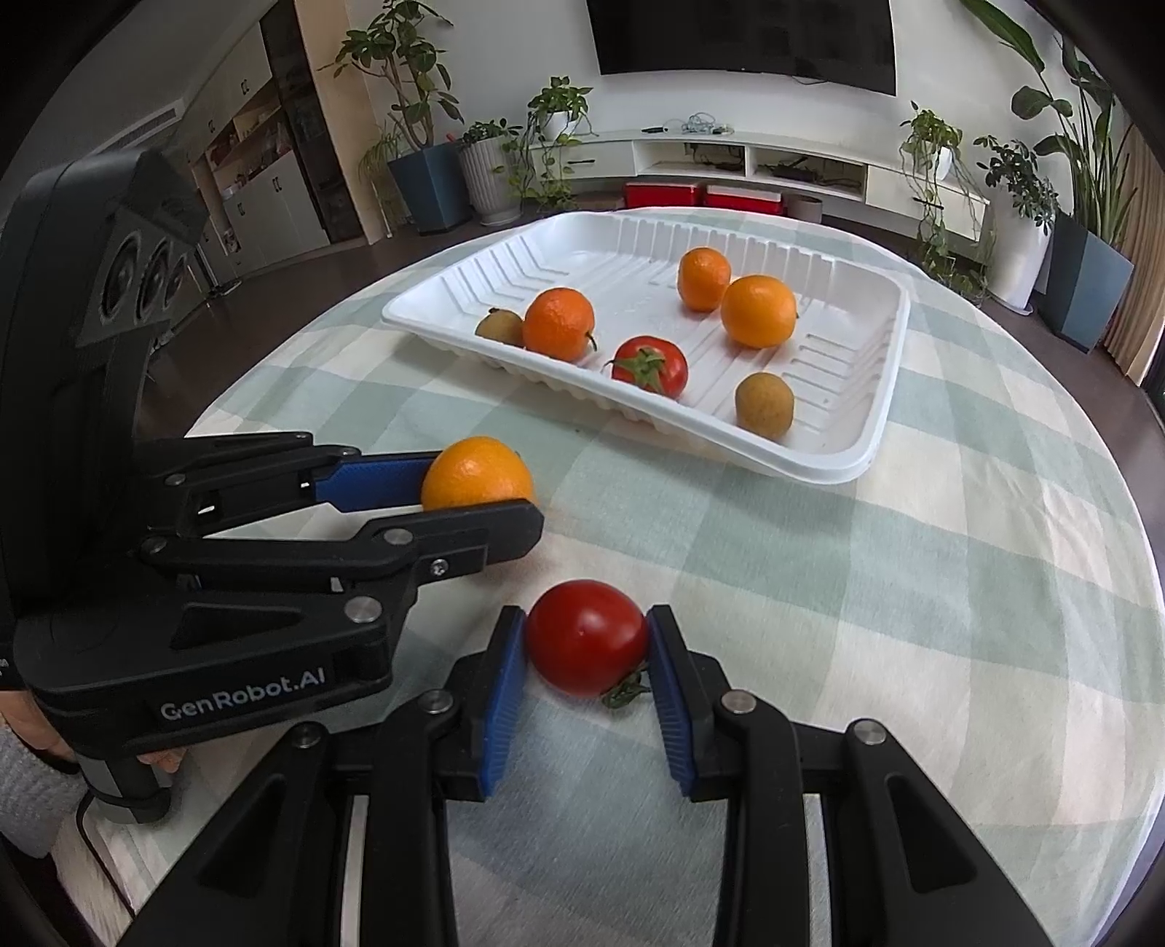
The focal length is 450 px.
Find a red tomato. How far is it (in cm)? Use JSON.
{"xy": [584, 629], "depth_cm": 10.4}
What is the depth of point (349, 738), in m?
0.069
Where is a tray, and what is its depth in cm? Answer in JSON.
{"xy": [843, 353], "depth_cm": 20.0}
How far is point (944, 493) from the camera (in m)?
0.139
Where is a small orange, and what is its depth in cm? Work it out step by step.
Pixel: (471, 471)
Edges: (426, 475), (526, 467)
Apparent span = √((526 - 426)² + (475 - 467)²) = 100 px
Actual span ≈ 3.2 cm
Depth = focal length × actual span / apparent span = 450 × 3.2 / 100 = 14.4 cm
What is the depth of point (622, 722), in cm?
11.4
